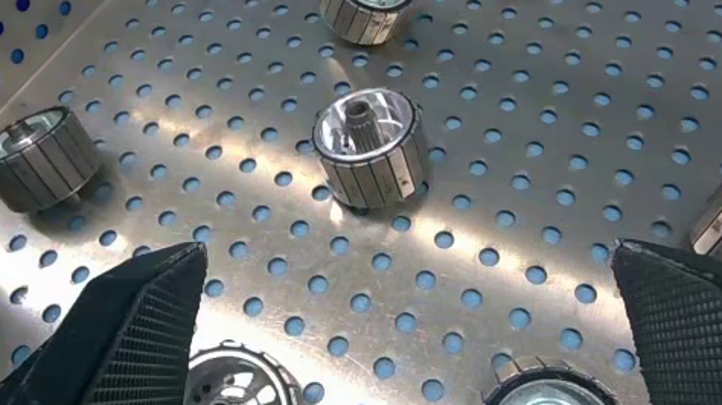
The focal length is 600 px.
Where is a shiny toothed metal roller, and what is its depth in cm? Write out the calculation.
Pixel: (370, 143)
Opposite edges: (321, 157), (424, 140)
Apparent size = sqrt((424 - 321)^2 + (157 - 140)^2) = 104 px
Real size: about 3.6 cm
Depth = focal length * real size / apparent size = 600 * 3.6 / 104 = 20.8 cm
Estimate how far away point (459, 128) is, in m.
0.24
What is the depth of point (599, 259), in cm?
20.3
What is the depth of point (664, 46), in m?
0.25
